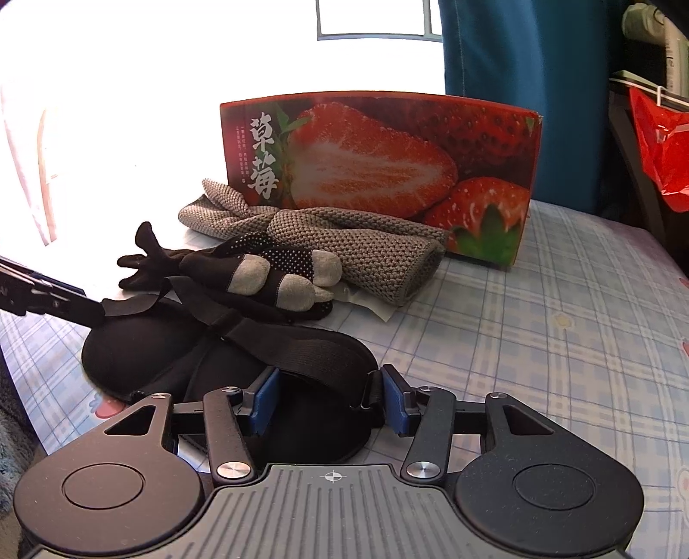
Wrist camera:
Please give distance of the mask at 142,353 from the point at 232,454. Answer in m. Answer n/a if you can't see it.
0.150
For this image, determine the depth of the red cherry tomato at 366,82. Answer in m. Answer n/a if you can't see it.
n/a
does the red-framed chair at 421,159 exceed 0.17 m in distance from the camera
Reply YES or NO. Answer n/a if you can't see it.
n/a
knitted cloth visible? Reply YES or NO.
YES
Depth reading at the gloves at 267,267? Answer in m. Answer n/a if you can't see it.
0.220
